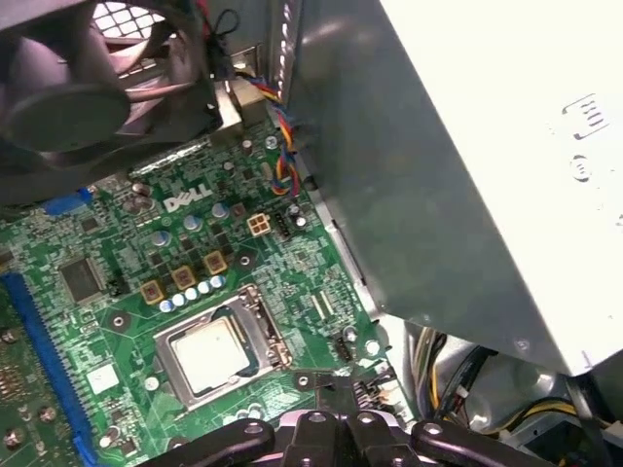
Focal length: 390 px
The depth of the green board @ <292, 264> is 22.3cm.
Between the spot at pixel <409, 447> and the spot at pixel <537, 51>, the distance is 10.1cm.
Measured in 3D, the distance from the spot at pixel <518, 27> to the green board @ <292, 264> is 15.9cm.
Measured in 3D, the distance from the spot at pixel <39, 340> to the spot at pixel <425, 219> is 19.9cm.
The front-to-back separation from the spot at pixel <537, 51> back to the spot at pixel <425, 219> is 2.7cm.
The spot at pixel <133, 338> lies at roughly 20.9cm from the camera.
The spot at pixel <418, 230> appears at a camera distance of 12.8cm.
The spot at pixel <409, 447> is at a depth of 9.4cm.
